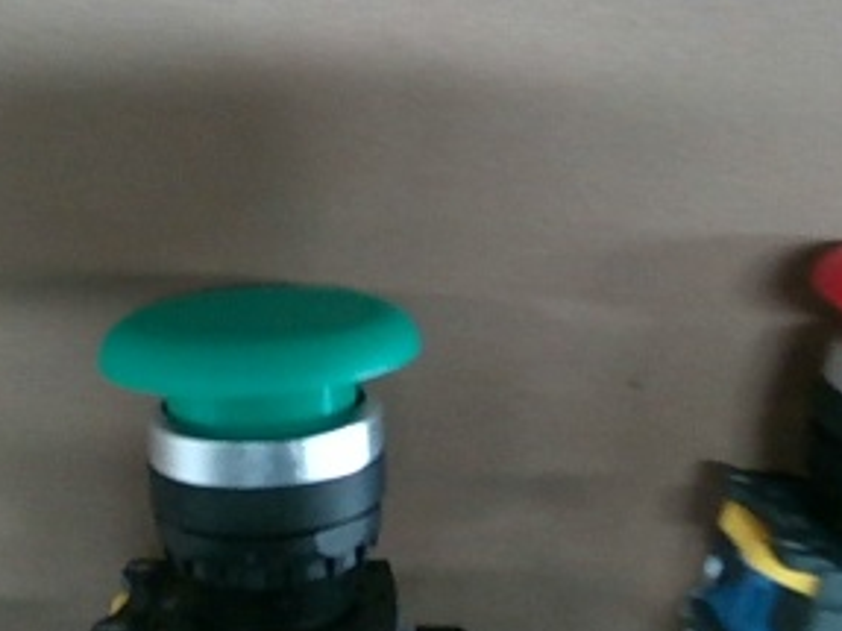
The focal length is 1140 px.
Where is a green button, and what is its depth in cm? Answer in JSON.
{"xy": [247, 362], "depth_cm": 12.8}
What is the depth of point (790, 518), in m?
0.158
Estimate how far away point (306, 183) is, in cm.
15.4
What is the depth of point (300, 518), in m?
0.130
